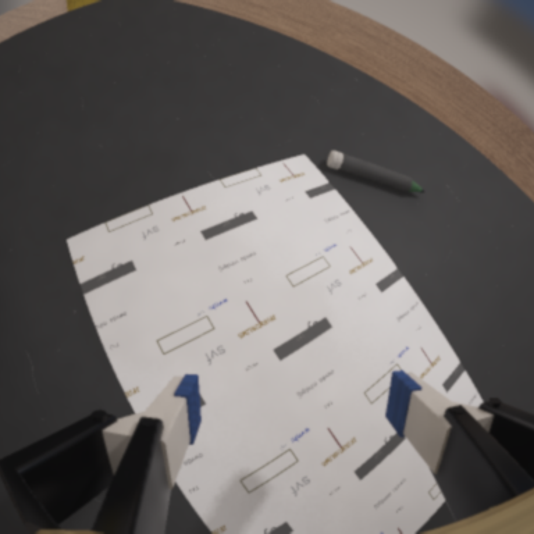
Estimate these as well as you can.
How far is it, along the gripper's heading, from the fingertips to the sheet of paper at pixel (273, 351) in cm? The fingertips would come level with the sheet of paper after a forward move of 7.1 centimetres.
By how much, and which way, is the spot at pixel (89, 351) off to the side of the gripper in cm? The left/right displacement of the spot at pixel (89, 351) relative to the tool tip is 11.4 centimetres to the left.
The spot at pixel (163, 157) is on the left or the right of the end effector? With the gripper as reference, the spot at pixel (163, 157) sits to the left.
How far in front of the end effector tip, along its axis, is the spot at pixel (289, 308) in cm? Projected onto the approach axis, the distance from the fingertips to the spot at pixel (289, 308) comes to 8.7 centimetres.
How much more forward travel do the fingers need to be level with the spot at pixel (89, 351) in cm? Depth-wise, along the approach, the spot at pixel (89, 351) lies in front of the fingers by 4.8 centimetres.
